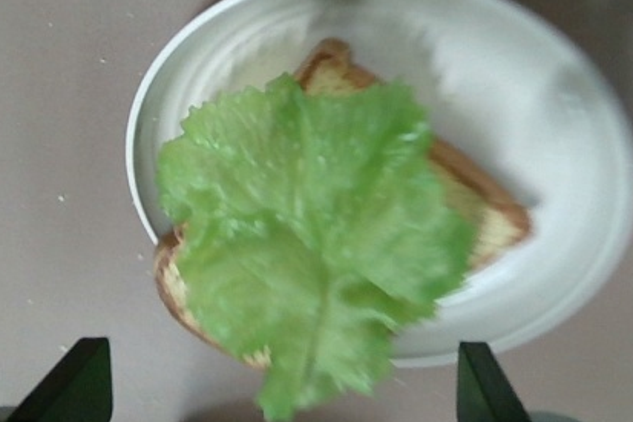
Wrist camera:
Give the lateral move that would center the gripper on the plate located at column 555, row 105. right 9.6 cm
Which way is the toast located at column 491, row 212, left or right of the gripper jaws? right
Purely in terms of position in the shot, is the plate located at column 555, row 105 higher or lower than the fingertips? higher
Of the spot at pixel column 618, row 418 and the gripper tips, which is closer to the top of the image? the gripper tips
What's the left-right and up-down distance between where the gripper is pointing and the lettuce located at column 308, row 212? right 0.4 cm, then up 3.0 cm
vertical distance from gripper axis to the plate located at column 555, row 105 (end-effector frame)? up 6.5 cm
